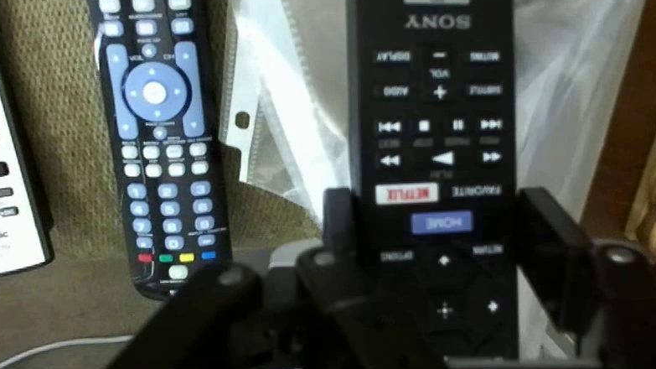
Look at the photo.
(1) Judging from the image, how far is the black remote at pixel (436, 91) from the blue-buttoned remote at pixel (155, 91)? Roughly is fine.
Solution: 140 millimeters.
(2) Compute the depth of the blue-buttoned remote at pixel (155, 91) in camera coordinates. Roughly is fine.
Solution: 253 millimeters.
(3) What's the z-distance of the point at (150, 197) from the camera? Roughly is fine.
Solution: 272 millimeters.
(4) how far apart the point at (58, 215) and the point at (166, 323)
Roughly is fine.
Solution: 239 millimeters.
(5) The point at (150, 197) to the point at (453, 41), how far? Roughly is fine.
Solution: 166 millimeters.
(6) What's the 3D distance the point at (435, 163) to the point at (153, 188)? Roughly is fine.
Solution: 154 millimeters.
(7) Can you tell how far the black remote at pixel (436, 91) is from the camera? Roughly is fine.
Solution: 156 millimeters.
